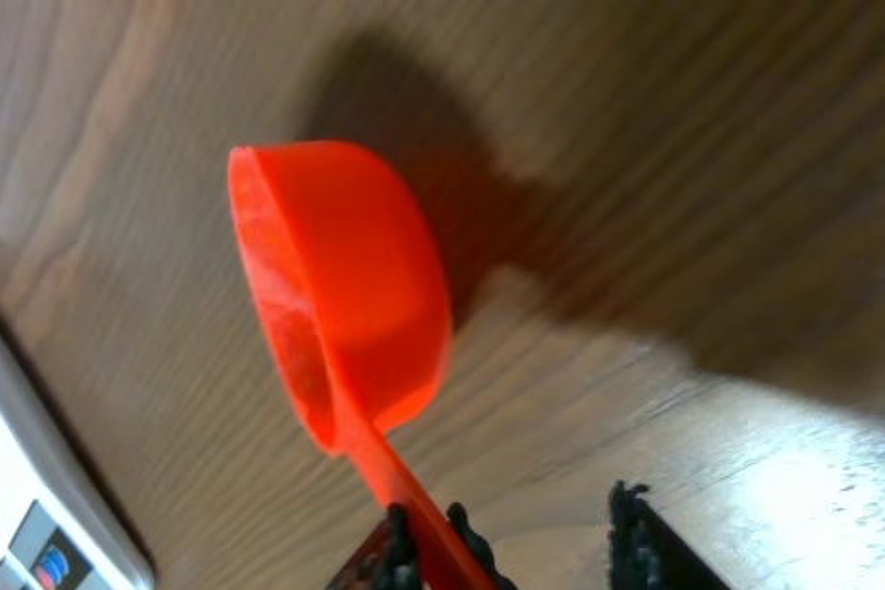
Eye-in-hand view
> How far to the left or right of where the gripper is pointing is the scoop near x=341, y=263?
Left by 0.030 m
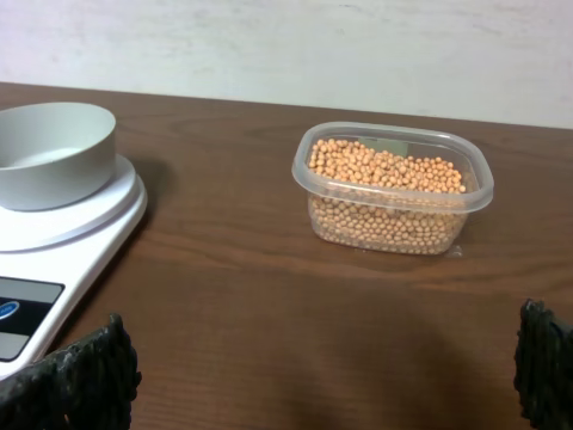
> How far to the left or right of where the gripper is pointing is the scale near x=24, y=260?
Left by 0.214 m
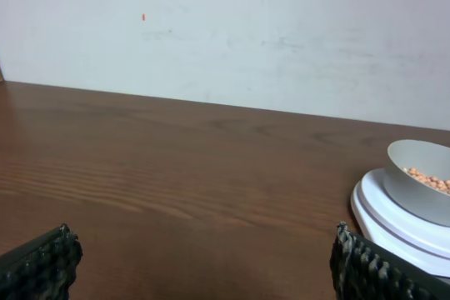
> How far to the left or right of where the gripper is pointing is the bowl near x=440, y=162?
Right by 0.298 m
